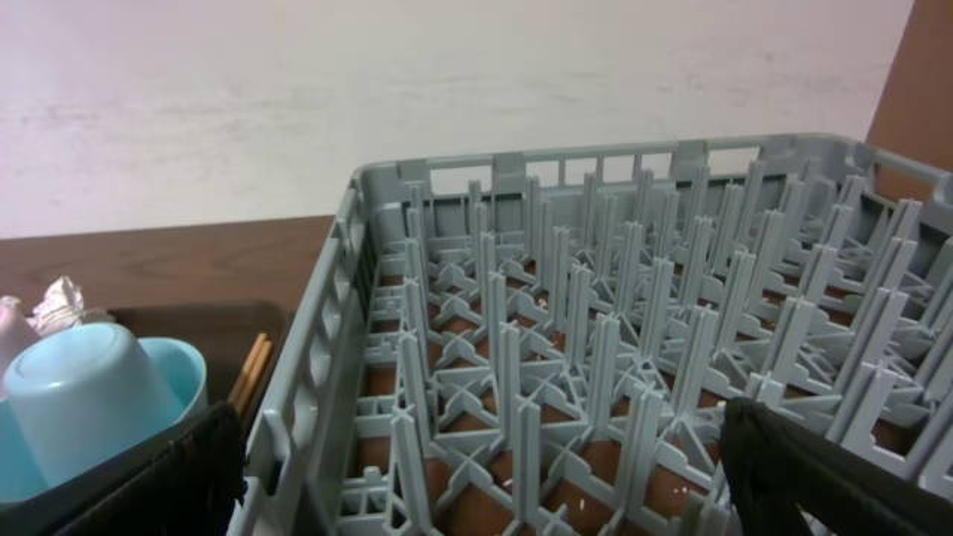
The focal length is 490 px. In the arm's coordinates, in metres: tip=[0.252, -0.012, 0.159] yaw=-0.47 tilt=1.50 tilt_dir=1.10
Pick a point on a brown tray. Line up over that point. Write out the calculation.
Brown tray: pixel (219, 326)
Going straight down, the gripper lands: below the picture
Offset right in the picture ≈ -0.229 m
Offset up in the picture ≈ 0.270 m
Picture right, in the arm's axes = (cos(yaw), sin(yaw)) = (cos(-0.47), sin(-0.47)) = (0.892, -0.453)
Picture up, in the arm's axes = (-sin(yaw), cos(yaw)) = (0.453, 0.892)
Move = offset right × picture right + offset up × picture up = -0.229 × (0.892, -0.453) + 0.270 × (0.453, 0.892) = (-0.082, 0.345) m
New position = tip + move = (0.252, -0.012) + (-0.082, 0.345) = (0.170, 0.333) m
Length of the move = √((-0.082)² + 0.345²) = 0.355 m
Lined up before the move (within 0.02 m)? 0.355 ≥ 0.02, so no
